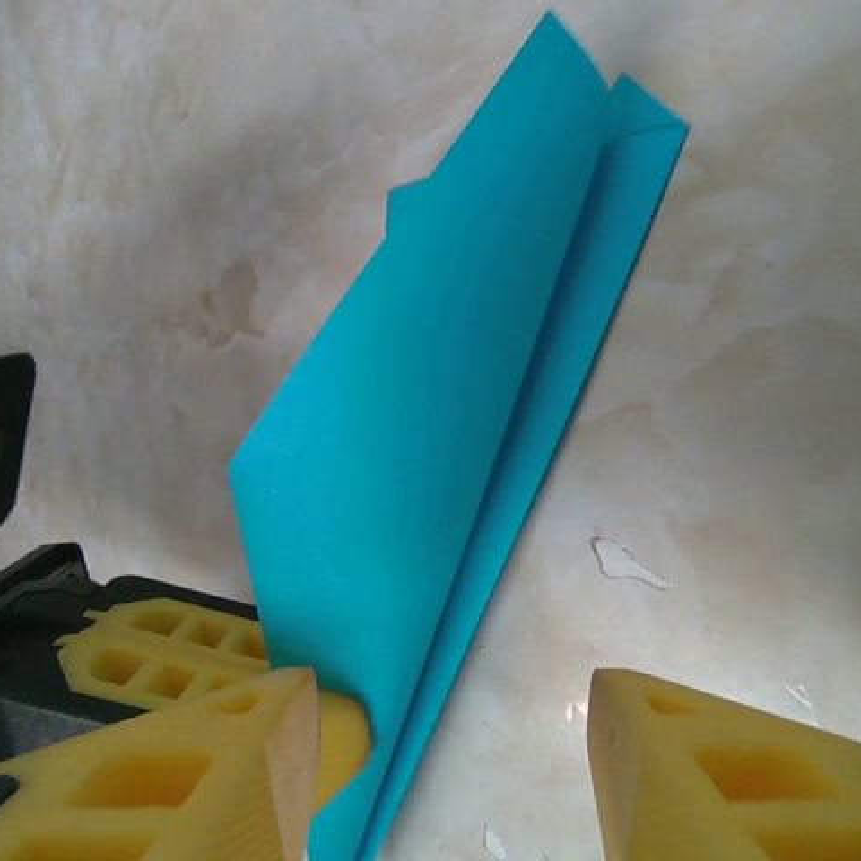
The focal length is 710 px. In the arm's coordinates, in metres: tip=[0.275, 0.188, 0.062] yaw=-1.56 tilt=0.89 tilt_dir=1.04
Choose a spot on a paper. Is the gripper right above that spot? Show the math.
Paper: pixel (451, 431)
Where the gripper would land: (658, 622)
Offset right in the image ≈ -0.027 m
Offset up in the image ≈ 0.035 m
Image right, in the arm's axes = (cos(yaw), sin(yaw)) = (cos(-1.56), sin(-1.56)) = (0.011, -1.000)
Image up, in the arm's axes = (-sin(yaw), cos(yaw)) = (1.000, 0.011)
Move = offset right × image right + offset up × image up = -0.027 × (0.011, -1.000) + 0.035 × (1.000, 0.011) = (0.035, 0.027) m
New position = tip + move = (0.275, 0.188) + (0.035, 0.027) = (0.310, 0.215) m
Distance to move = √(0.035² + 0.027²) = 0.044 m
Lined up (within 0.02 m)? 0.044 ≥ 0.02, so no
